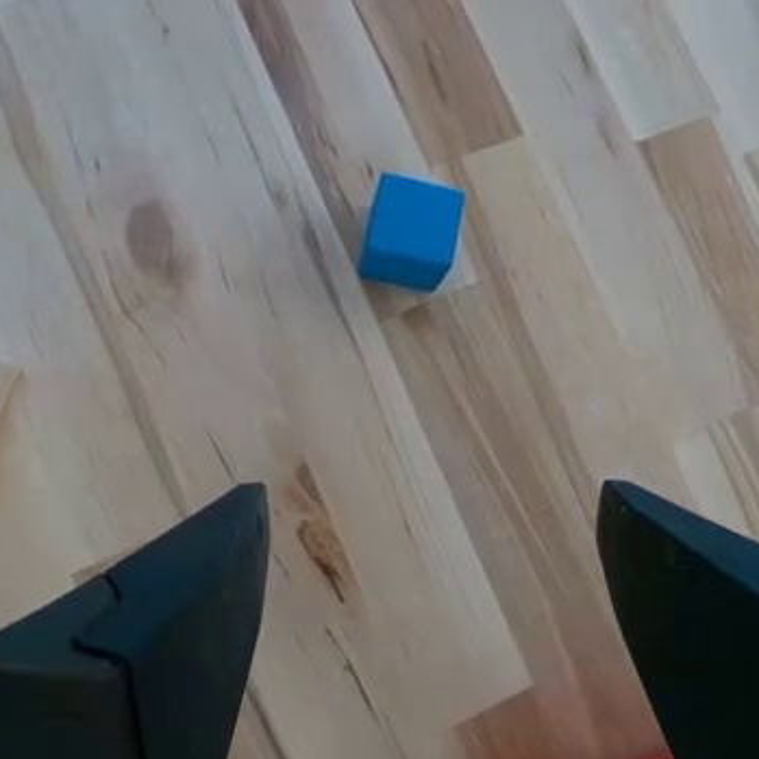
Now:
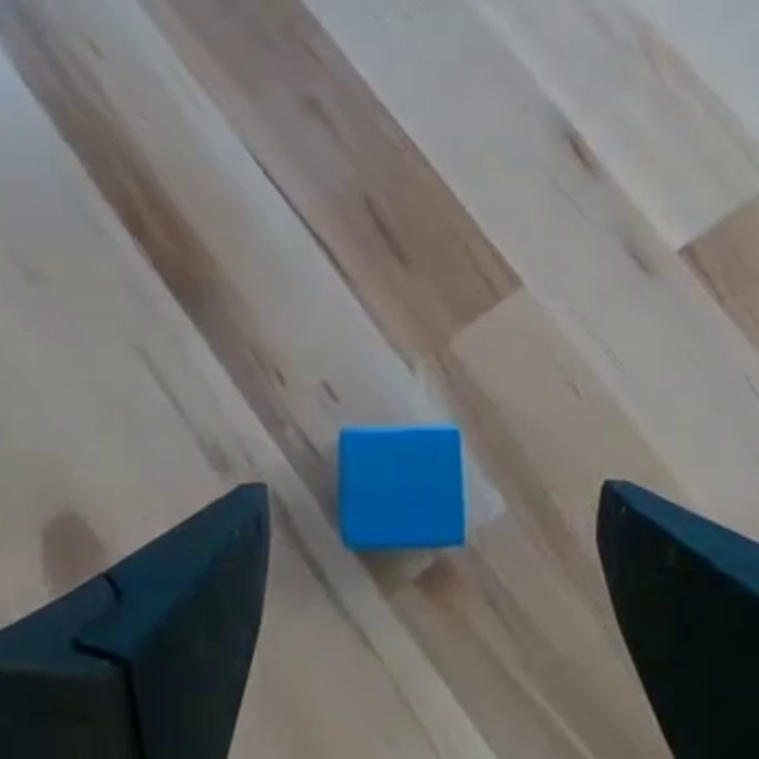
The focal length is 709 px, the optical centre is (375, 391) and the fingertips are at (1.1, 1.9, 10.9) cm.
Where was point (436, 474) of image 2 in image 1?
[441, 225]
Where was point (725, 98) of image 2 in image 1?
[692, 48]
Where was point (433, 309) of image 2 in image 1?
[455, 134]
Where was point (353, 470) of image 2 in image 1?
[383, 206]
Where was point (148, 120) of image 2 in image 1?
out of view
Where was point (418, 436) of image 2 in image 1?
[436, 191]
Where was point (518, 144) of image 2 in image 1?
[542, 39]
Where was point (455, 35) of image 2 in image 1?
out of view
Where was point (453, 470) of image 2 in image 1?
[453, 227]
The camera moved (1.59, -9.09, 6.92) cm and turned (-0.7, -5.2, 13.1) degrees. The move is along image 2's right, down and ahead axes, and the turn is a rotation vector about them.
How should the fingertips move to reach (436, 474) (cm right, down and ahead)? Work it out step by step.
In image 1: (441, 225)
Lens distortion: small
Corrected for the turn = (441, 225) rotated by (0.7, 5.2, -13.1) degrees = (465, 196)
Shift in y = 196 - 474 = -278 px
Pixels from centre = 196 - 391 = -195 px
Depth = (focal length × move down - pixels from centre × move ahead) / shift = (709 × (-9.09) - (-195) × 6.92) / (-278) = (-6444.81 - (-1349.4)) / (-278) = -5095.41 / (-278) = 18.3 cm
Right of the camera = (x - centre x) × depth / focal length = (436 - 375) × 18.3 / 709 = 1.6 cm
Down from the camera = (y - centre y) × depth / focal length = (474 - 391) × 18.3 / 709 = 2.1 cm
From the fingertips = (right, down, depth) - fingertips = (1.6, 2.1, 18.3) - (1.1, 1.9, 10.9) = (0.5, 0.2, 7.4) cm
Would the fingertips close on that exact spot? no
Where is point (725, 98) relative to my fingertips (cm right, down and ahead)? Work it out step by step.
In image 1: (692, 48)
Lens distortion: small
Corrected for the turn = (692, 48) rotated by (0.7, 5.2, -13.1) degrees = (681, -51)
Shift in y = -51 - 98 = -149 px
Pixels from centre = -51 - 391 = -442 px
Depth = (focal length × move down - pixels from centre × move ahead) / shift = (709 × (-9.09) - (-442) × 6.92) / (-149) = (-6444.81 - (-3058.64)) / (-149) = -3386.17 / (-149) = 22.7 cm
Right of the camera ≈ 11.3 cm
Down from the camera ≈ -9.5 cm
From the fingertips = (right, down, depth) - fingertips = (11.3, -9.5, 22.7) - (1.1, 1.9, 10.9) = (10.2, -11.4, 11.8) cm
Would the fingertips close on that exact spot? no
